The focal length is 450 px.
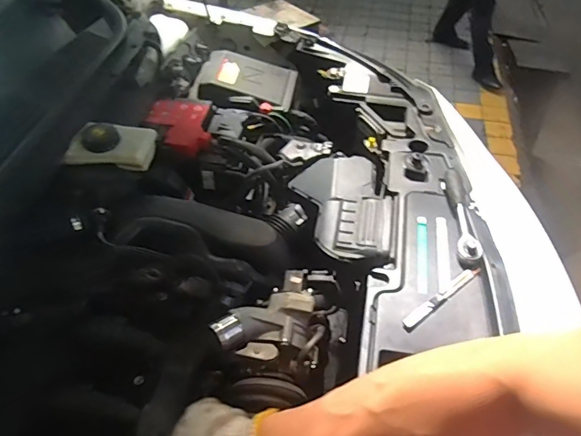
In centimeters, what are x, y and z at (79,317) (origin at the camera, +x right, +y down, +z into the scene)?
(-26.9, 12.8, 59.9)

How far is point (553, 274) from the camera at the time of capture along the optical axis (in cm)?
73.0

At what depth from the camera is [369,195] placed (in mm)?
754

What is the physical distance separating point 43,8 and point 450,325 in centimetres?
90.4

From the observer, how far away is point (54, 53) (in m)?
0.815

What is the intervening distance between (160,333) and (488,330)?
43.5 cm

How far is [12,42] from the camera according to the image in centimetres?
80.9

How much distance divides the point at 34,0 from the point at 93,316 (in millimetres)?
640

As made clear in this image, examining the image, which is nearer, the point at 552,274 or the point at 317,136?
the point at 552,274

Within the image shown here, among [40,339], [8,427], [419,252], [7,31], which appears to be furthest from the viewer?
[7,31]

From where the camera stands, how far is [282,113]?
0.915 meters

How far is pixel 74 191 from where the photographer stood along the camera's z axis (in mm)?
695

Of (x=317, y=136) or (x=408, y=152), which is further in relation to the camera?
(x=317, y=136)

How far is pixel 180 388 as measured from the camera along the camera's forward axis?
0.578 meters

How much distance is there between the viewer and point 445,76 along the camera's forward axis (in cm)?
256.6

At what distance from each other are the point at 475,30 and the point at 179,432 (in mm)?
2572

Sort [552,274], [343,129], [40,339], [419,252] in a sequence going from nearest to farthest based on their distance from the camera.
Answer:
[40,339], [419,252], [552,274], [343,129]

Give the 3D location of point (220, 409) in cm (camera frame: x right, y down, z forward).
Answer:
(-6.9, 18.9, 44.9)

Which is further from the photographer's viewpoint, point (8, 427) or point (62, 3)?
point (62, 3)

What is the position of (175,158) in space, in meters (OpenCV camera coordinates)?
(-0.193, -0.101, 0.775)

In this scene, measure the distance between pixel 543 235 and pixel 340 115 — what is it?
0.475m

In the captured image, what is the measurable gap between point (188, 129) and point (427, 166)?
0.423 meters

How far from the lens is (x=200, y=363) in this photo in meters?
0.632
